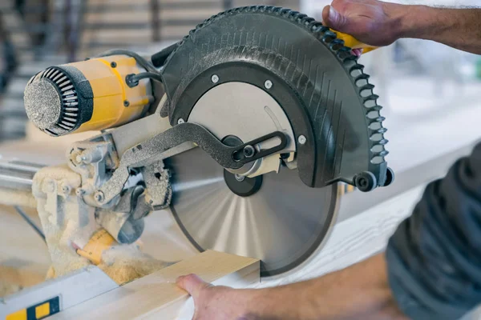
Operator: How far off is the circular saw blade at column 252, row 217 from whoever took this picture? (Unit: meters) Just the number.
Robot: 1.50
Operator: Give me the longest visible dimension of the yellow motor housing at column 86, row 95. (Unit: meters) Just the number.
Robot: 0.20
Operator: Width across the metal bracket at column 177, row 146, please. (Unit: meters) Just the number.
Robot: 0.04
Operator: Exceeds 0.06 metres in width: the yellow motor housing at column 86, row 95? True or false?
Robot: true
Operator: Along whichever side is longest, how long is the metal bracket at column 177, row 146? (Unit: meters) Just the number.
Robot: 0.31
